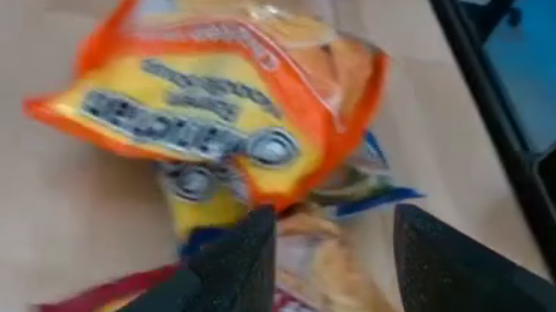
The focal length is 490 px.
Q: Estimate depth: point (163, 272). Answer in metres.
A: 0.178
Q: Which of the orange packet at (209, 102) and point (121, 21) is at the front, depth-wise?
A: orange packet at (209, 102)
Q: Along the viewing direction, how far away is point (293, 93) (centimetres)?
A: 20.2
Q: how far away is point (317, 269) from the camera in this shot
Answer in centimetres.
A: 17.7
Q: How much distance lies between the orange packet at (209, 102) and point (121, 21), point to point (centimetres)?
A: 7.0
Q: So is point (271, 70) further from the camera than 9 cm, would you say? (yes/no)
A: Yes.
